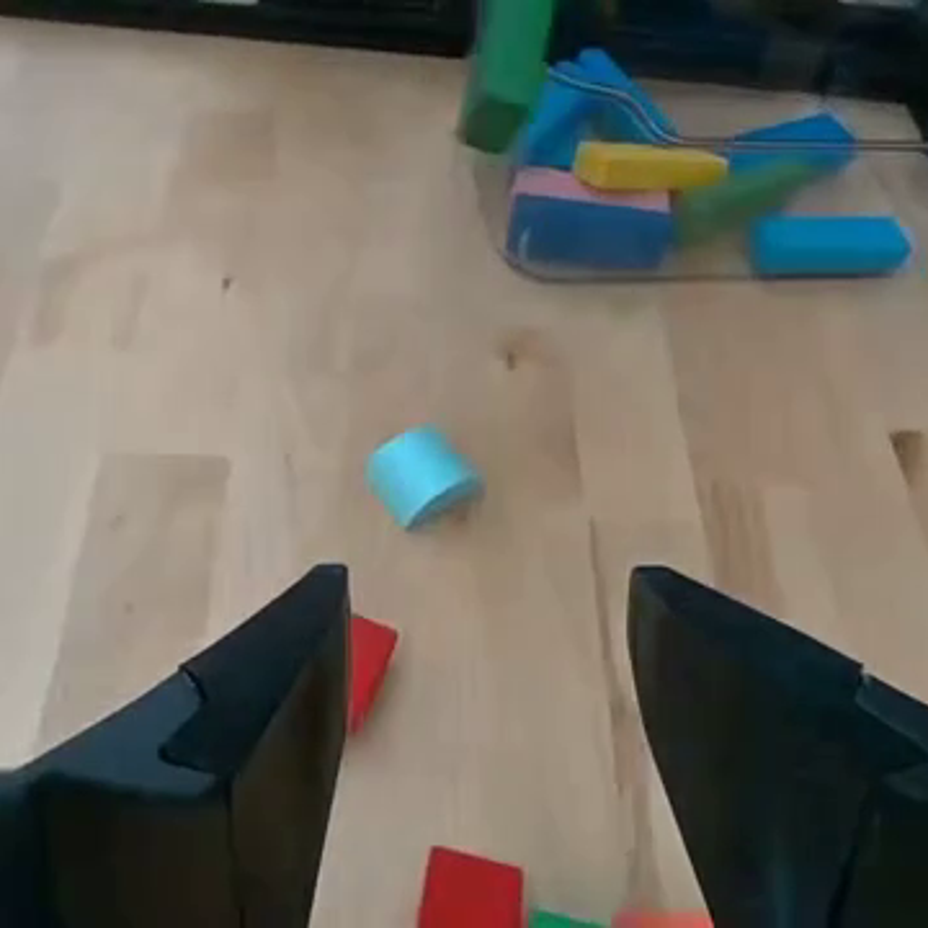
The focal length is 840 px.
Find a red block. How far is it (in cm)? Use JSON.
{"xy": [475, 888], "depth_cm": 24.1}
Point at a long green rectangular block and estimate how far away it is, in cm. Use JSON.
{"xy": [498, 112], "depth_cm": 20.3}
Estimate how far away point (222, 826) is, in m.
0.056
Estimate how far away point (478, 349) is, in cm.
36.7
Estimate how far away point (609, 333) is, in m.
0.379
